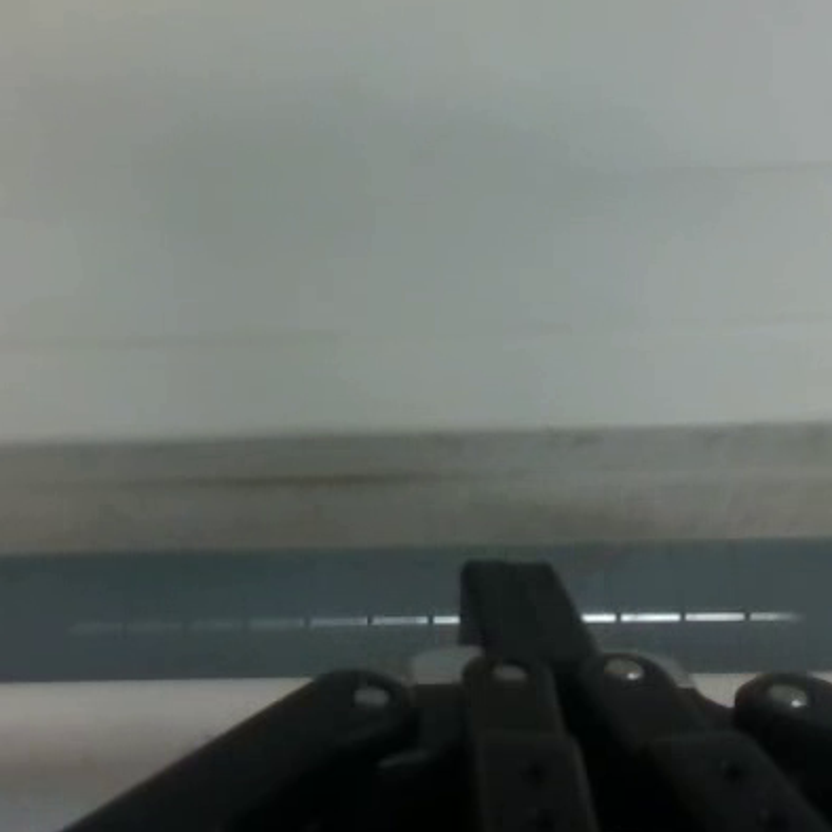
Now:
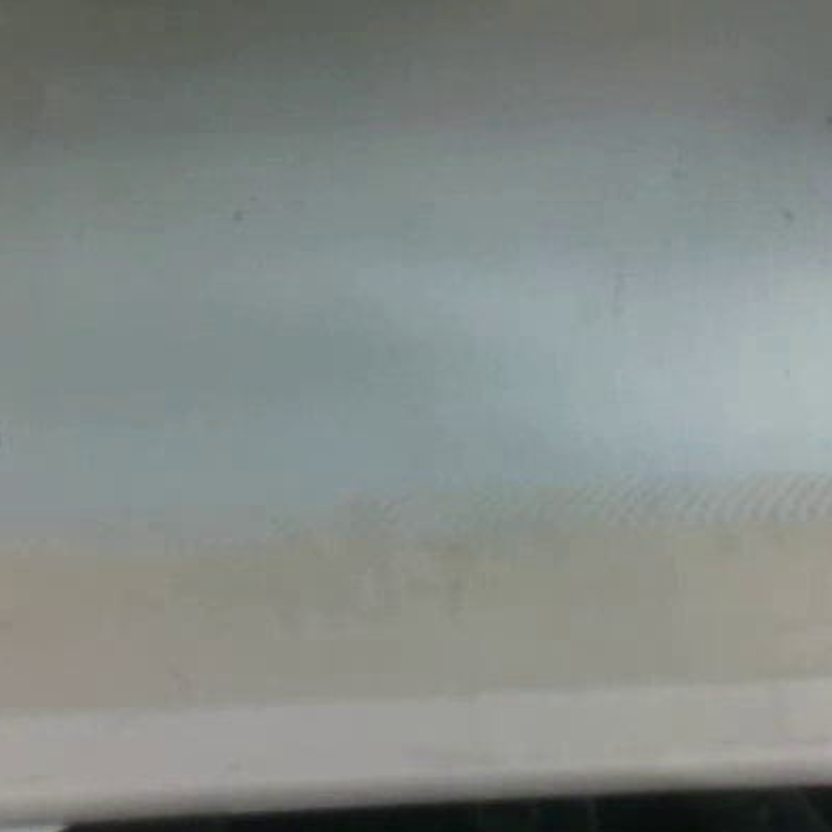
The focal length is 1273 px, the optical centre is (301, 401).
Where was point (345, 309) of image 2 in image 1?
out of view
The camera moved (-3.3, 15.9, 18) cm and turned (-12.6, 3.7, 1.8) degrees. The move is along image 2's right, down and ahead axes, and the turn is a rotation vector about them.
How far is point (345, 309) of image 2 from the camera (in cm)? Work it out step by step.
Same point in image 1: out of view, so can't triangulate
Estimated depth: about 31.5 cm
